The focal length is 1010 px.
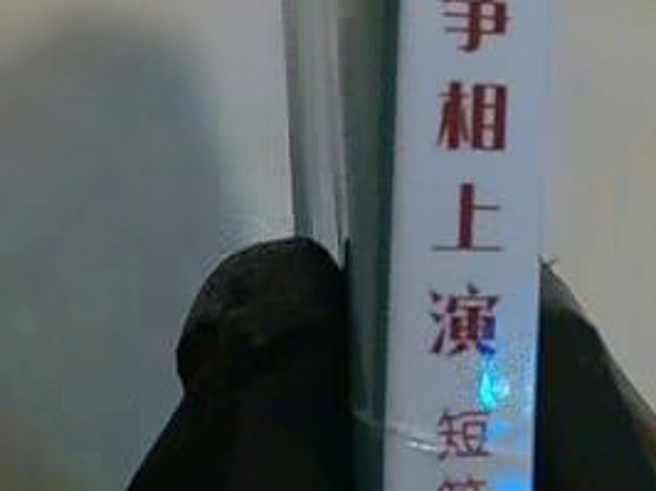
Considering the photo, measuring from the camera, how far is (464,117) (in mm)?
62

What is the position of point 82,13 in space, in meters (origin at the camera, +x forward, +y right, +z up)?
(0.293, -0.072, 0.068)

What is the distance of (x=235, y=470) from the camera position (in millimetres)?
65

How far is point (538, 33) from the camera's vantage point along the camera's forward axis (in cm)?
6.4

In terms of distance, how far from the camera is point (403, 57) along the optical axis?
0.062 m

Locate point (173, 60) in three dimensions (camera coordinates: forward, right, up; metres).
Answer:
(0.300, -0.046, 0.055)

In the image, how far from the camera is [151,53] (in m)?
0.297

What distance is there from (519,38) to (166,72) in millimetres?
243

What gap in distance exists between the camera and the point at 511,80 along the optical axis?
0.207 feet

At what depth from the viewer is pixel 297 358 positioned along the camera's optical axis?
0.073 metres

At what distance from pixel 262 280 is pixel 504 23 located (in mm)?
30

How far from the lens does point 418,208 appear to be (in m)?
0.061

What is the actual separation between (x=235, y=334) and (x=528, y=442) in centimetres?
2.4

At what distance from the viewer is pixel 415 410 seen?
2.38 inches

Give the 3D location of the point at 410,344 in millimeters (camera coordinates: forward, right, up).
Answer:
(61, 5, -6)
